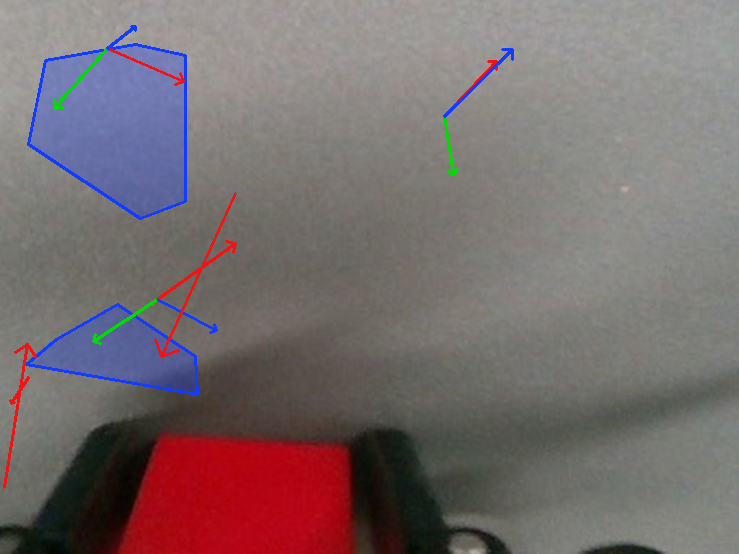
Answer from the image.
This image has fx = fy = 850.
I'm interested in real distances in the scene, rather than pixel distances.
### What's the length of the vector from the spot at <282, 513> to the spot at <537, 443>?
1.9 inches.

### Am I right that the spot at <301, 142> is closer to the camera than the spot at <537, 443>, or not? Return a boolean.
True

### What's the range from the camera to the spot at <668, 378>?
6.0 inches.

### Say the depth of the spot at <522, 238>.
5.5 inches.

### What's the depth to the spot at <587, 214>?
5.5 inches.

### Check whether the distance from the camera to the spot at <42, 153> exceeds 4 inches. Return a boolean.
True

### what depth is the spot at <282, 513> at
5.3 inches.

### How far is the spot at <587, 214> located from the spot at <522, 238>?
0.4 inches.

